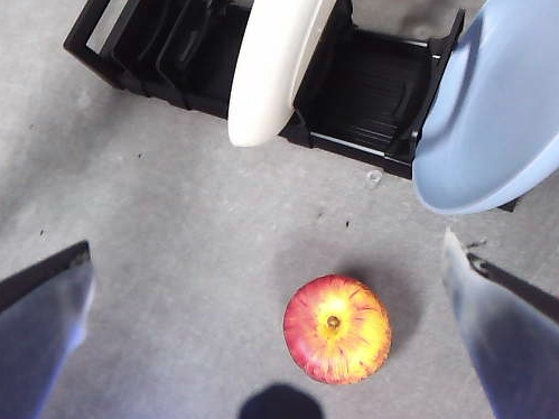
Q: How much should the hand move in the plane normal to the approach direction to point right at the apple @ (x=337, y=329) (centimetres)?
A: Right: 4.2 centimetres, then down: 14.9 centimetres
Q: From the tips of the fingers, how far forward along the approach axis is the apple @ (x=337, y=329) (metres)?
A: Roughly 0.149 metres
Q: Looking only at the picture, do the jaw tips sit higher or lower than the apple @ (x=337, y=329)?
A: Higher
